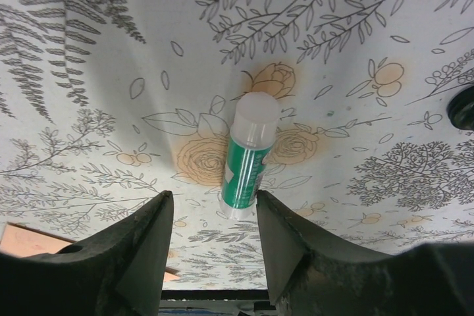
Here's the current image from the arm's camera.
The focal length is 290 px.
- my fingertips and the glue stick at (257, 115): how far apart? Give it in millimeters.
- Roughly 54 mm
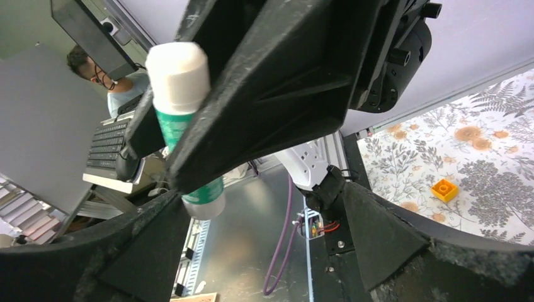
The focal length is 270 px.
- my fingertips and the glue stick at (177, 59): how far apart? Give it in millimeters.
- Roughly 87 mm
